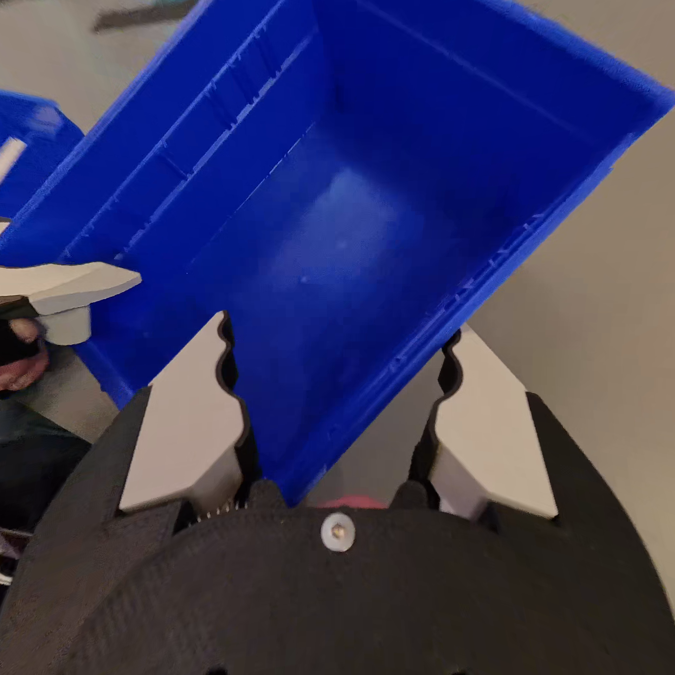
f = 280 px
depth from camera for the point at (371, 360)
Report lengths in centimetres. 20.4 centimetres.
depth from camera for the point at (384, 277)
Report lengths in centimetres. 21.2 centimetres.
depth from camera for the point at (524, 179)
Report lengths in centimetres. 16.7 centimetres.
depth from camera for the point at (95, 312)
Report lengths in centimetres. 20.9 centimetres.
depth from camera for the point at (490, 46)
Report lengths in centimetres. 13.1 centimetres.
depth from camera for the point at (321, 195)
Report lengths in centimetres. 22.4 centimetres.
